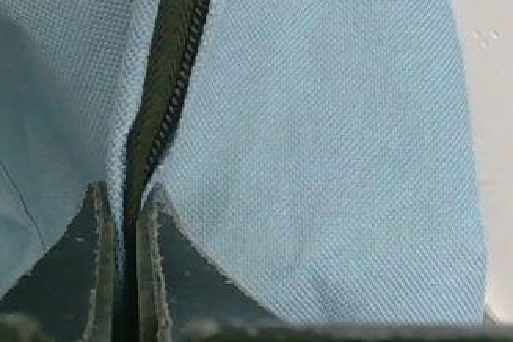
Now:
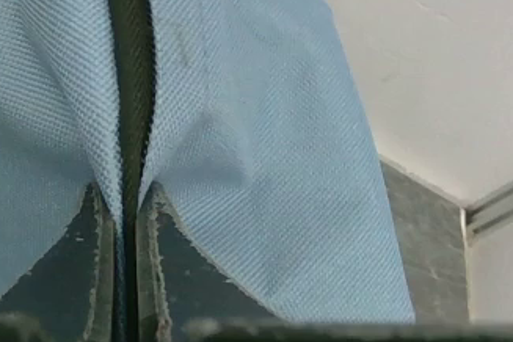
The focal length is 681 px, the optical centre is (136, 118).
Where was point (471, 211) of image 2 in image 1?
out of view
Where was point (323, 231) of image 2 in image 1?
out of view
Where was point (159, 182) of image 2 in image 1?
moved
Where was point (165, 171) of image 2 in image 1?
moved
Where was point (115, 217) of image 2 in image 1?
on the gripper
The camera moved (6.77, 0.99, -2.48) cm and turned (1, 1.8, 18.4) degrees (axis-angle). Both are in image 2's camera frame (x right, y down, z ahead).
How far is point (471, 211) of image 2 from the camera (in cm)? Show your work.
Match in image 1: out of view, so can't triangulate
Depth by eye ~ 80.8 cm
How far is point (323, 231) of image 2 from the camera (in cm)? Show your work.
Match in image 1: out of view, so can't triangulate
Depth by eye ~ 16.4 cm
